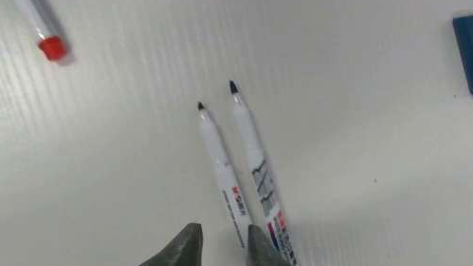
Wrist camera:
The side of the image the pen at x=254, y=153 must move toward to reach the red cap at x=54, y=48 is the left.
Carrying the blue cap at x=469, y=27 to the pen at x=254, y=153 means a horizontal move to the left in the frame.
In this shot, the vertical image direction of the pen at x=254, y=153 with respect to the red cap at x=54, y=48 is down.
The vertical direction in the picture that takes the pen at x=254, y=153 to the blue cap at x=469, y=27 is up.
